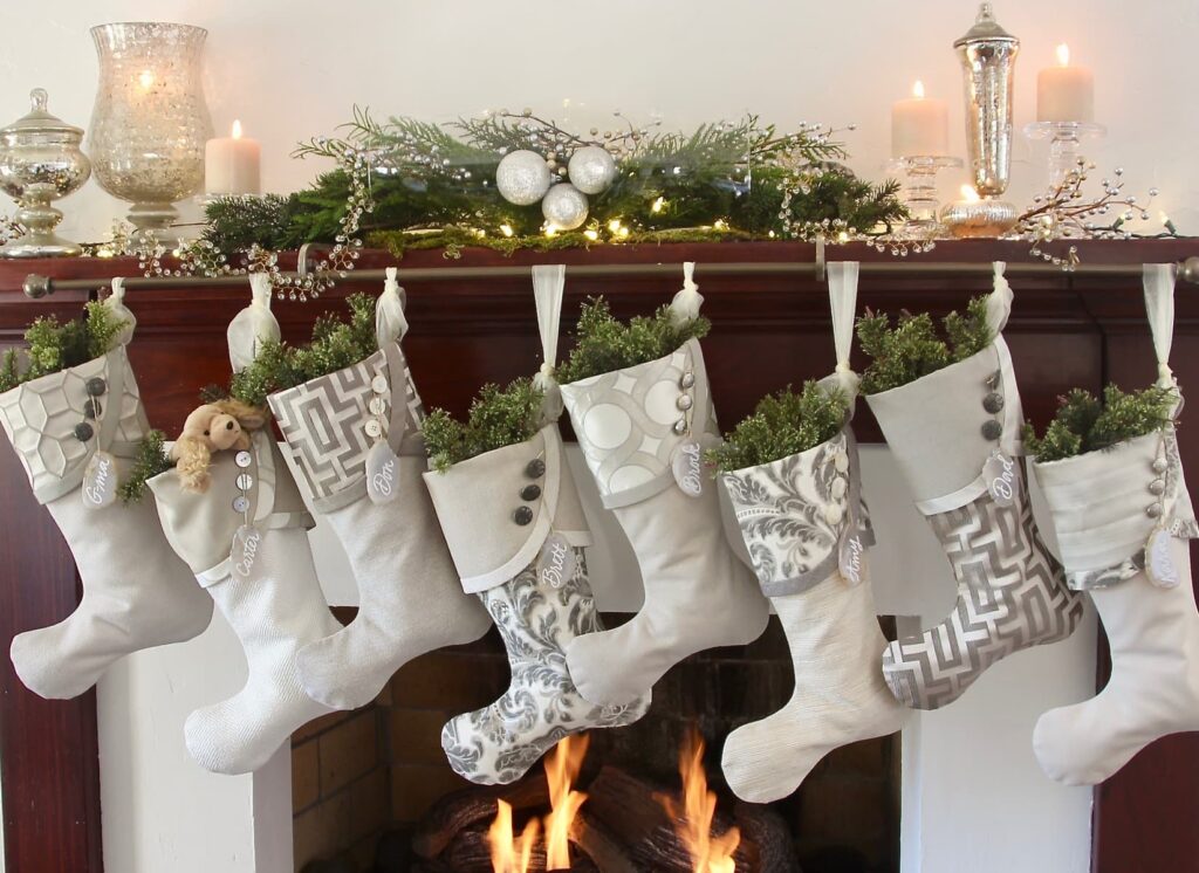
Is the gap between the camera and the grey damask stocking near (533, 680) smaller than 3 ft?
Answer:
no
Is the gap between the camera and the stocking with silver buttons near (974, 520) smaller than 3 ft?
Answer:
no
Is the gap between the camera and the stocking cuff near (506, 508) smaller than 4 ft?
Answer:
no
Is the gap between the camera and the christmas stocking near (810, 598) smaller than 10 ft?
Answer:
yes
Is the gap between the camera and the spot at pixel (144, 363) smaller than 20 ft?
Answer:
yes
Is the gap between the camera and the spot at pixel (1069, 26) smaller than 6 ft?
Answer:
no
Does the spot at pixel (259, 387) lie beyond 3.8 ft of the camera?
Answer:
yes
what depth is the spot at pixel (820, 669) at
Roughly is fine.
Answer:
That's 8 ft.
